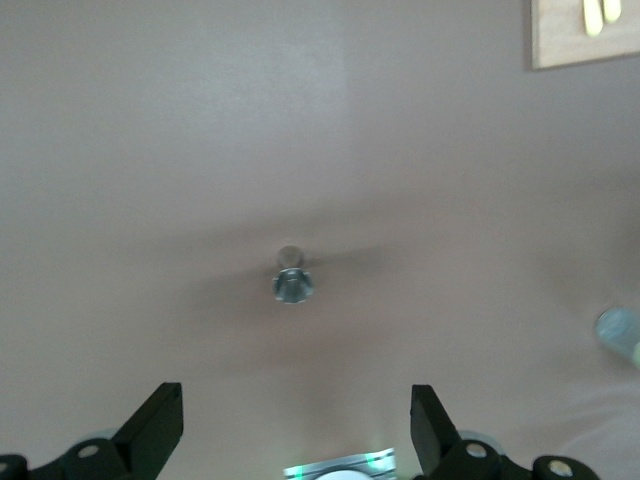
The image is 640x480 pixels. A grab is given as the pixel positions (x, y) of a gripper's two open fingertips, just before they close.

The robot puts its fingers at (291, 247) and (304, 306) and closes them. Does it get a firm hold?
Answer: Yes

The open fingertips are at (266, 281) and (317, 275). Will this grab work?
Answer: Yes

